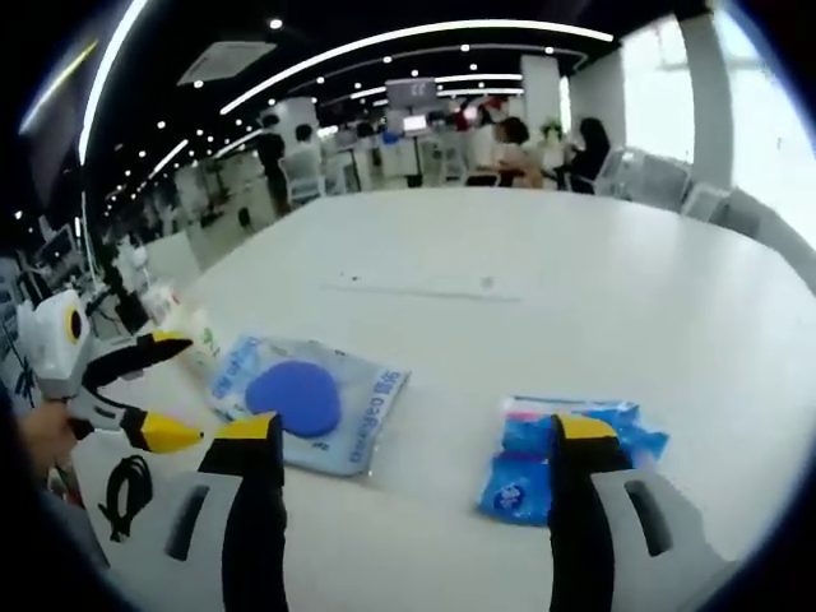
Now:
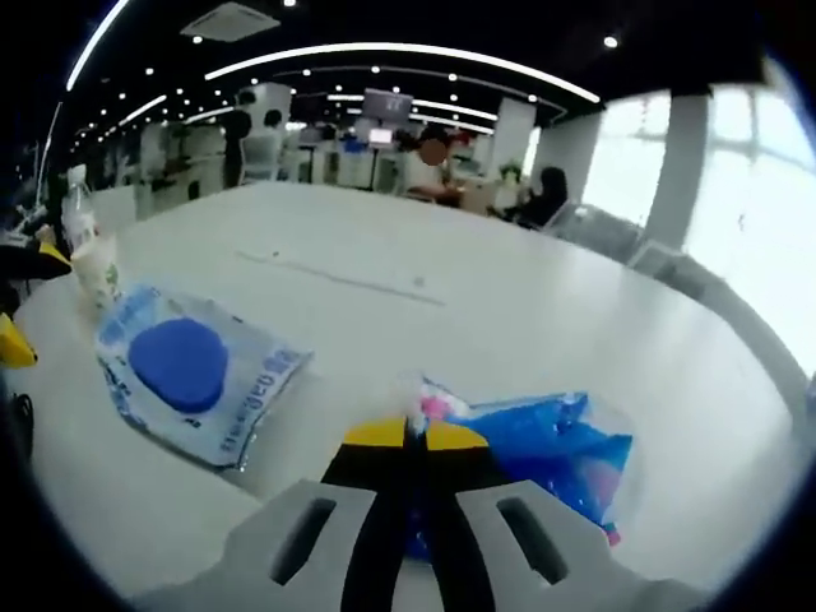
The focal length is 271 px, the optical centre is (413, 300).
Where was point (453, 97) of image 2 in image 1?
[472, 66]
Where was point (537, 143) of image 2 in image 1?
[568, 93]
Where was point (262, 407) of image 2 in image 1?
[378, 423]
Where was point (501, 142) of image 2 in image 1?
[533, 99]
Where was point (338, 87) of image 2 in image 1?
[357, 84]
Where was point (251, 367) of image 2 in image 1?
[362, 393]
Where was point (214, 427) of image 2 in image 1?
[340, 446]
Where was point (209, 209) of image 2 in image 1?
[271, 242]
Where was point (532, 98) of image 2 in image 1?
[549, 50]
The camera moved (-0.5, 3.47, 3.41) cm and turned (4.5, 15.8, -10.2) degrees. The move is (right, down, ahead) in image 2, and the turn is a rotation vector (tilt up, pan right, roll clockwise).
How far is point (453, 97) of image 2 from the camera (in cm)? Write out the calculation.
Match in image 1: (472, 66)
Lens distortion: too large to triangulate
Estimated depth ≈ 444.5 cm
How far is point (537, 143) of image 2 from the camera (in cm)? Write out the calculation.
Match in image 1: (568, 93)
Lens distortion: too large to triangulate
Estimated depth ≈ 513.4 cm
